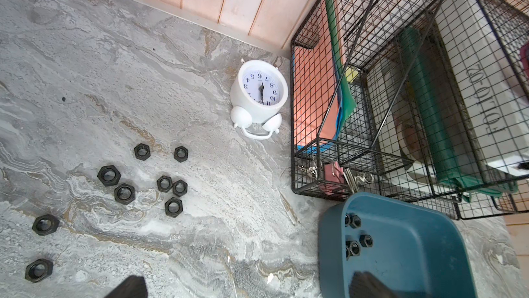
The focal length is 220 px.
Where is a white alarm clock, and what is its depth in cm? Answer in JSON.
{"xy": [259, 91], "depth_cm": 34.6}
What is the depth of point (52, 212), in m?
0.232
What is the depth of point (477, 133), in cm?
28.3
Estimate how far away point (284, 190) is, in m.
0.335
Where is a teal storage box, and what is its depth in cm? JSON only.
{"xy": [417, 260], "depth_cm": 37.6}
